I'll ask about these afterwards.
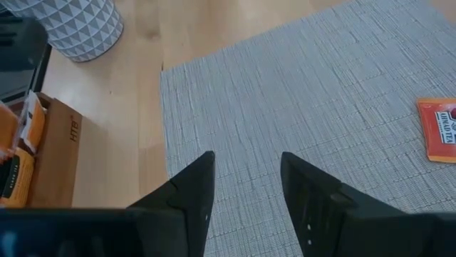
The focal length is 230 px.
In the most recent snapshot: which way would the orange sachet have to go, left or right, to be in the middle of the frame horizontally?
left
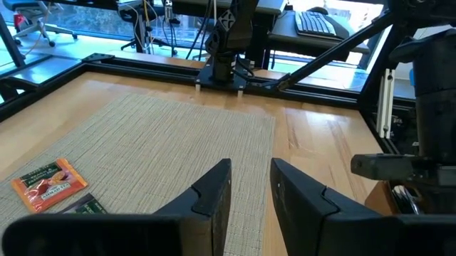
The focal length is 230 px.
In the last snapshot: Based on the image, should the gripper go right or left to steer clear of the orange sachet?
right
